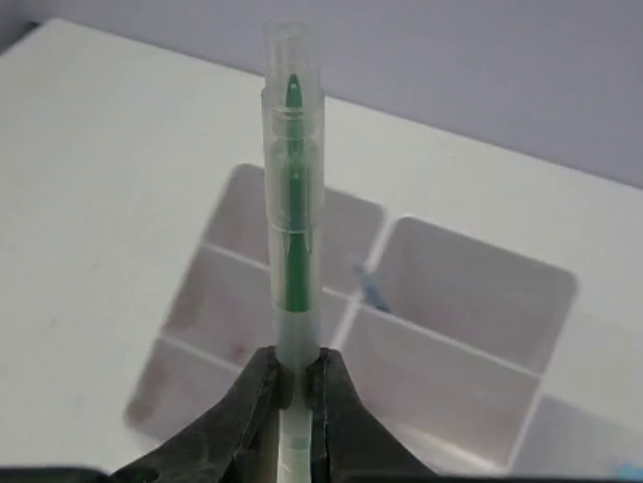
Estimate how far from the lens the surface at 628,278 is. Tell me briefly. Close to 0.441 metres.
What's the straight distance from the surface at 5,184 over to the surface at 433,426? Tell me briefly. Somewhere around 0.427 metres.
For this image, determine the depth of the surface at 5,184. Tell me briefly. Depth: 0.545 metres.
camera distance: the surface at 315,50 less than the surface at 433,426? no
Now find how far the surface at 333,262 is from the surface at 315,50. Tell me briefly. It's about 0.277 metres.
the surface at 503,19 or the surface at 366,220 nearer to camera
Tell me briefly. The surface at 366,220.
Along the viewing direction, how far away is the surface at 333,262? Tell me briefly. I'd estimate 0.346 metres.
